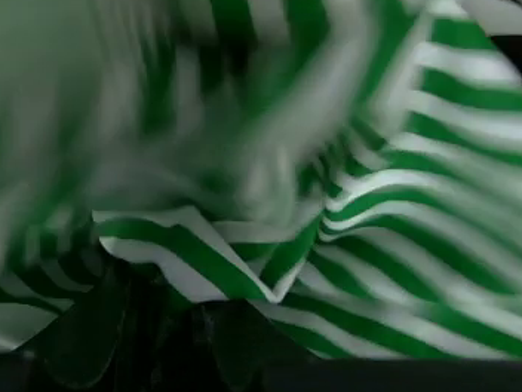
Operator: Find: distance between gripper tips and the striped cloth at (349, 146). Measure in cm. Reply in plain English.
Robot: It measures 5.3 centimeters.
